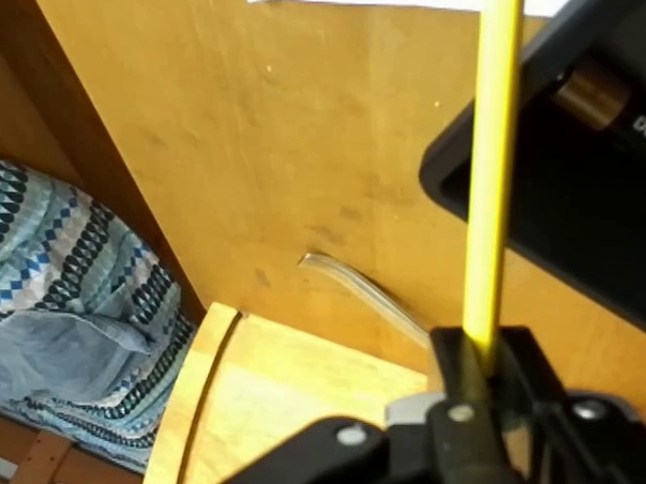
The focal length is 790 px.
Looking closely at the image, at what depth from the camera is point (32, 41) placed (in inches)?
55.96

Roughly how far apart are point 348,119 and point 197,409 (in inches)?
9.47

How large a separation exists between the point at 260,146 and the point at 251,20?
6.9 cm

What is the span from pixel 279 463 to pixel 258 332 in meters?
0.364

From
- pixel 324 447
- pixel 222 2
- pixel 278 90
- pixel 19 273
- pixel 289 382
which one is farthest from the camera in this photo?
pixel 19 273

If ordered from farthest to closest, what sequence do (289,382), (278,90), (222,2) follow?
(289,382) > (278,90) > (222,2)

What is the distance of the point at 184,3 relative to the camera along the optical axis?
0.257 metres

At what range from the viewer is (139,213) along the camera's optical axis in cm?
187.8

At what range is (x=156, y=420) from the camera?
2.215 m

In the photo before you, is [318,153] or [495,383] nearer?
[495,383]

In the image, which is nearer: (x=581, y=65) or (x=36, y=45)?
(x=581, y=65)

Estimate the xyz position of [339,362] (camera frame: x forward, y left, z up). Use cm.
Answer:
(45.7, -1.0, -7.1)

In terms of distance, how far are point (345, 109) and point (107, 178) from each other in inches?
59.89

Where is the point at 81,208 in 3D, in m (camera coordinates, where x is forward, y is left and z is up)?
(1.577, 0.476, 0.066)

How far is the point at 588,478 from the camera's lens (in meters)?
0.111

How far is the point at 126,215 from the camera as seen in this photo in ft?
5.957

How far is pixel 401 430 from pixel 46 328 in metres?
1.638

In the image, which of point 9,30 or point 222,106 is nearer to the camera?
point 222,106

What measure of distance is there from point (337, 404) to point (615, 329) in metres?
0.176

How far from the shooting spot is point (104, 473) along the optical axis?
2875 mm

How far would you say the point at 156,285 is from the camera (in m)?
1.950

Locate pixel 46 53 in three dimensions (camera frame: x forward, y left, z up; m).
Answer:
(1.466, 0.502, 0.343)

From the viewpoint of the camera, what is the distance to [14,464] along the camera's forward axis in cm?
285.9
